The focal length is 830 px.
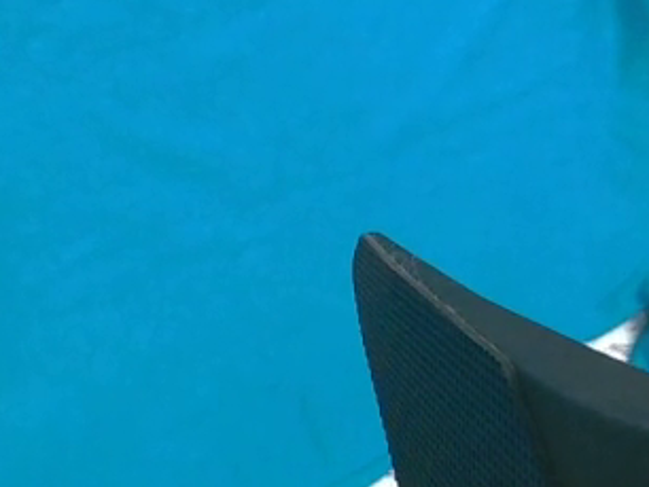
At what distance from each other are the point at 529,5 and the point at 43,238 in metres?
0.285

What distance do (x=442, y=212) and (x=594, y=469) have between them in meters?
0.326

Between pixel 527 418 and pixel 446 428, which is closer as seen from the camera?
pixel 527 418

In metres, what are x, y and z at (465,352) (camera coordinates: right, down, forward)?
(0.015, 0.012, 0.098)

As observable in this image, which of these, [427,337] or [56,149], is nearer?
[427,337]

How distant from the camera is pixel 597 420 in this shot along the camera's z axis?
2.90 inches

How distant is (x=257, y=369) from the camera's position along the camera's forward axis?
0.333 m

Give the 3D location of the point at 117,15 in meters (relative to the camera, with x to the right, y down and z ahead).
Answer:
(-0.082, -0.092, 0.321)

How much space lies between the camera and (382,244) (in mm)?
139

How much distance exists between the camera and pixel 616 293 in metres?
0.441

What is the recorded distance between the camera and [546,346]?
0.099 m

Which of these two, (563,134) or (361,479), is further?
(563,134)

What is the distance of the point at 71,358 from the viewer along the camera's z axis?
29.4 cm

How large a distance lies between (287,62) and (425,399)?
269mm

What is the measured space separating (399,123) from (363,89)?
0.023m

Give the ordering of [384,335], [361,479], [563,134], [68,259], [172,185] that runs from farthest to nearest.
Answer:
1. [563,134]
2. [361,479]
3. [172,185]
4. [68,259]
5. [384,335]

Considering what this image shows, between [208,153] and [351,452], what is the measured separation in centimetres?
13.2

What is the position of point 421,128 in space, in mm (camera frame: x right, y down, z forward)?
(44, -54, 395)

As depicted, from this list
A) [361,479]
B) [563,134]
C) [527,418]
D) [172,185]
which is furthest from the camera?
[563,134]

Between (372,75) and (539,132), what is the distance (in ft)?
0.327

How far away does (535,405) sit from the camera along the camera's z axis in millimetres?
81

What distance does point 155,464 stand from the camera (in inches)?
12.03

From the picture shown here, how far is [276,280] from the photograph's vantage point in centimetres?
34.3
